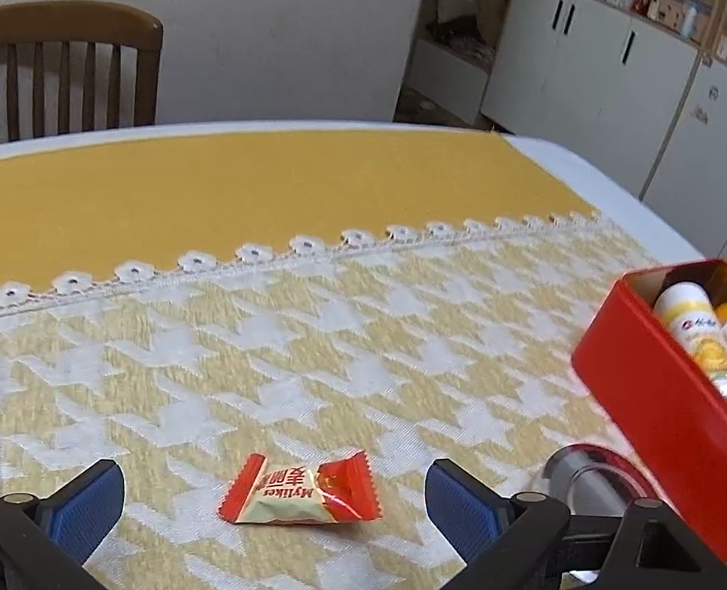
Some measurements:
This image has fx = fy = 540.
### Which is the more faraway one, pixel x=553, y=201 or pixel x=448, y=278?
pixel x=553, y=201

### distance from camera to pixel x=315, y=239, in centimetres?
33.6

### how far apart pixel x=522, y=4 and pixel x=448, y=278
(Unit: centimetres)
245.1

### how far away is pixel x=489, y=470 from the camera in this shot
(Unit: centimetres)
23.4

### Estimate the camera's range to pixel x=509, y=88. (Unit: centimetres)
245.1

